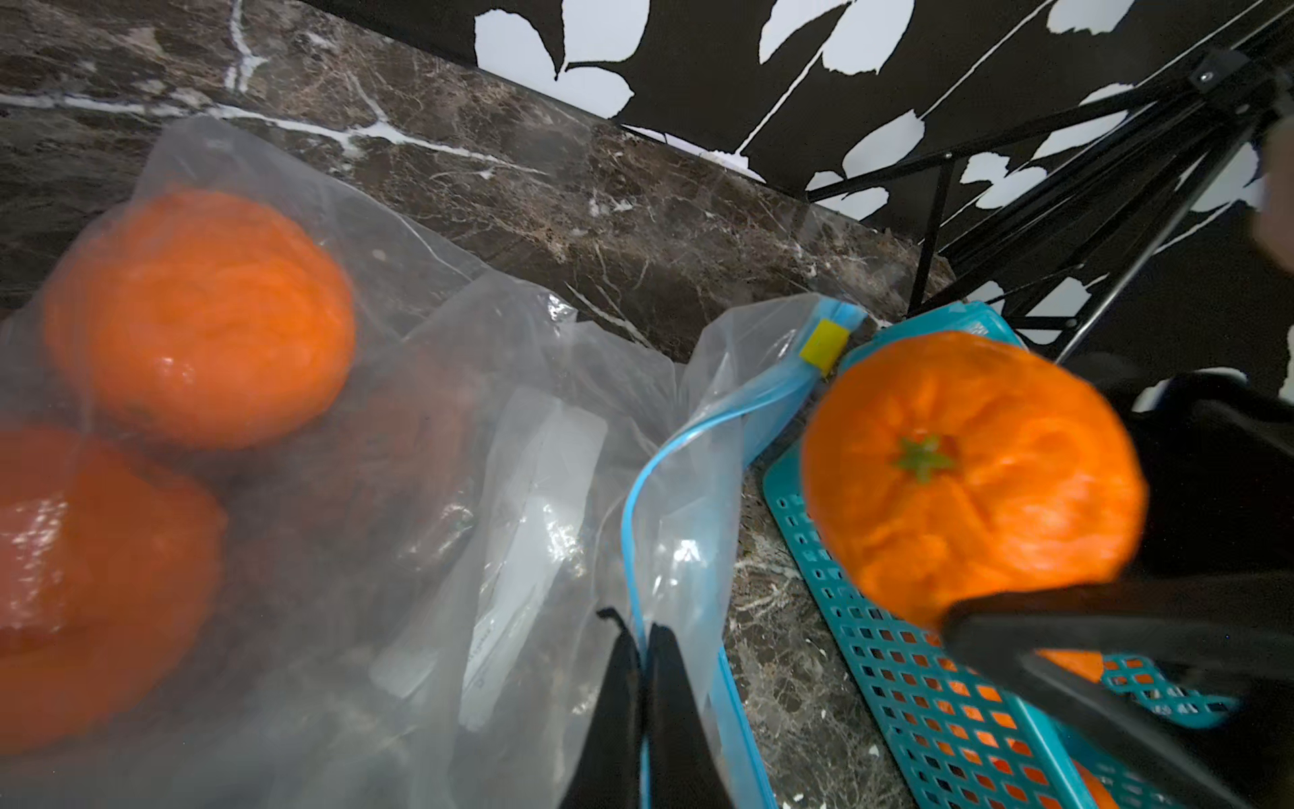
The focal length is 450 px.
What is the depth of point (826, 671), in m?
0.266
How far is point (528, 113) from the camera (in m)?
0.340
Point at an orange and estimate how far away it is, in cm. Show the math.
Pixel: (199, 313)
Edges: (156, 435), (247, 200)
Apparent size = √((247 − 156)² + (435 − 200)²) = 252 px
True size ≈ 7.6 cm
Depth = focal length × true size ÷ apparent size = 450 × 7.6 ÷ 252 = 13.6 cm
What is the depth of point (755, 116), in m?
0.461
